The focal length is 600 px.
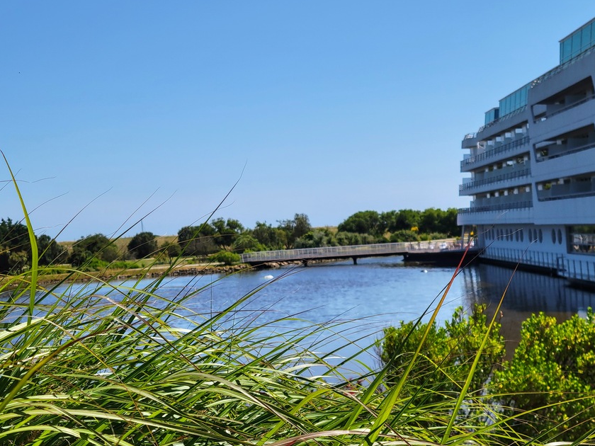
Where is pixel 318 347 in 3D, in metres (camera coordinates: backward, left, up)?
(-2.89, -0.10, -0.60)

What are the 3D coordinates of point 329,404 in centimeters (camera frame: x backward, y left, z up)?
(-221, -12, -67)

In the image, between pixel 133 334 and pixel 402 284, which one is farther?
pixel 402 284

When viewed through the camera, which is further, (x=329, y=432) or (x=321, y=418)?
(x=321, y=418)

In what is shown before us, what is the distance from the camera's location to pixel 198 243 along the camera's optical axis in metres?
2.85

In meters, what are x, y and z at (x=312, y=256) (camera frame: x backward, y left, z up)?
(-57.24, -1.38, -3.22)

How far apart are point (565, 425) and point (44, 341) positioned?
6.32 m

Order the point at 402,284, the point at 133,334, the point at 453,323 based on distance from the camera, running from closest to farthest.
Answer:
the point at 133,334 < the point at 453,323 < the point at 402,284

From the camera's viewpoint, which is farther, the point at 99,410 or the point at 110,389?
the point at 110,389

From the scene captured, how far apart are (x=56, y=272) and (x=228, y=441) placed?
2.01 meters

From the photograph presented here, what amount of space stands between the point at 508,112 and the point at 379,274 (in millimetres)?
16808

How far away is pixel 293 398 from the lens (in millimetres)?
1936

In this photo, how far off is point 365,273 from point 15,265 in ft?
143

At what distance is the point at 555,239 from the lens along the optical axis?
109 ft

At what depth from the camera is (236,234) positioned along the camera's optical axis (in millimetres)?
2775

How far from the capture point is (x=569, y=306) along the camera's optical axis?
22.5 meters

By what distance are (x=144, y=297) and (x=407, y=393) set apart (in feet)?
4.29

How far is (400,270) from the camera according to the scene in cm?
4685

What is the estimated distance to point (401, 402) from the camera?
217cm

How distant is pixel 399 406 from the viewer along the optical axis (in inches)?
86.3

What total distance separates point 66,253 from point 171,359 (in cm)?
151

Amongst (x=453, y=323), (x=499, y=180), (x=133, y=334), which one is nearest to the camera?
(x=133, y=334)

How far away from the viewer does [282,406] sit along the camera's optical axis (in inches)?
69.3
